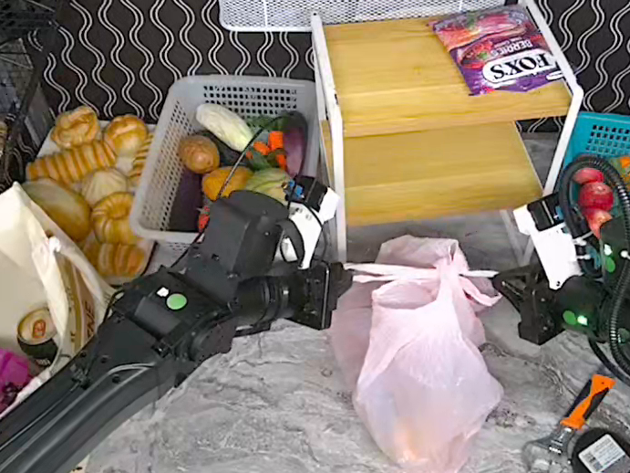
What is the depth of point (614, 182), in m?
0.569
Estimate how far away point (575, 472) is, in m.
0.856
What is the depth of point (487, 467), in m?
0.866
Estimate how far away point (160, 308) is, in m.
0.540
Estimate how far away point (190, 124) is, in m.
1.183
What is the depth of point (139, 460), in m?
0.873
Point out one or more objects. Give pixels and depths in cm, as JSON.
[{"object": "purple Fox's candy bag", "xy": [497, 51], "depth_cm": 81.8}, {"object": "black round tape measure", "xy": [606, 465], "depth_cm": 84.6}]
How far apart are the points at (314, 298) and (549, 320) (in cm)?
24.5
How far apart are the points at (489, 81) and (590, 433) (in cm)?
47.0
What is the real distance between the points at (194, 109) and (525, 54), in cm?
59.6
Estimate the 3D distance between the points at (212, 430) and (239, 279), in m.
0.406
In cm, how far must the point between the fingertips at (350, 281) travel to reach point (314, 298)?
10.5
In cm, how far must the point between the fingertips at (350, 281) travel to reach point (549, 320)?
21.6
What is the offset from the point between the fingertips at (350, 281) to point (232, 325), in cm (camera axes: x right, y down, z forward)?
-10.3, 1.6, -19.2
